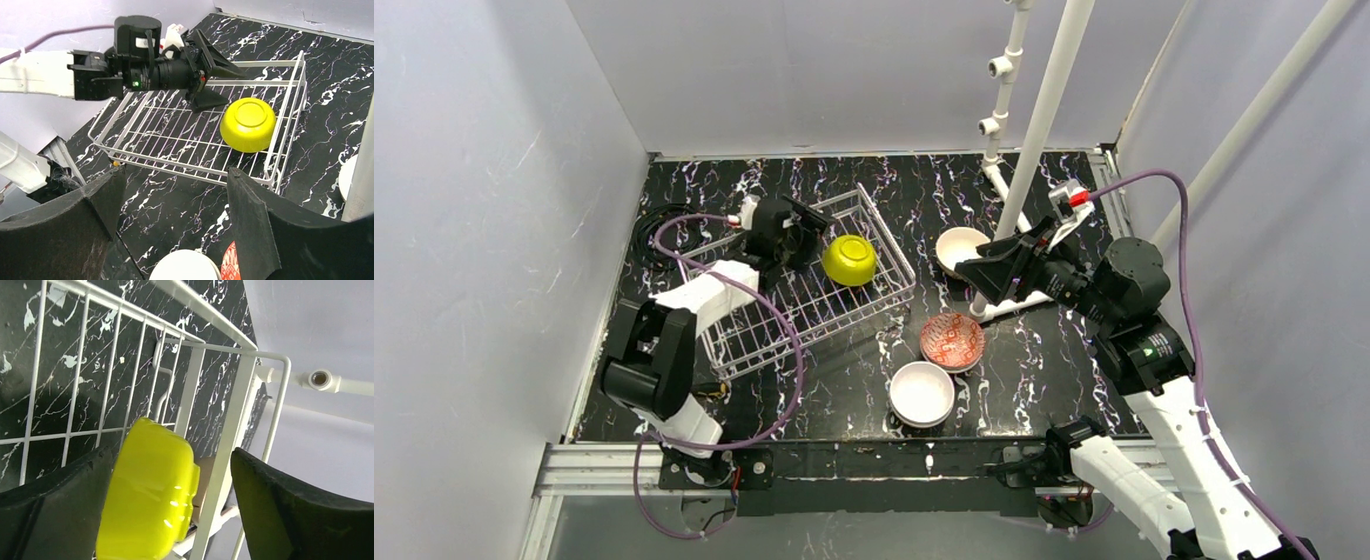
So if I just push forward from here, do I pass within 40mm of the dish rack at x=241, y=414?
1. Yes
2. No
2
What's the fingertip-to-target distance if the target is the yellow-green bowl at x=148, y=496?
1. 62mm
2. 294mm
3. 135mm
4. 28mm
4
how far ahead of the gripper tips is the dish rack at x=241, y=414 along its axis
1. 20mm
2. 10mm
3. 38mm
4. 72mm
4
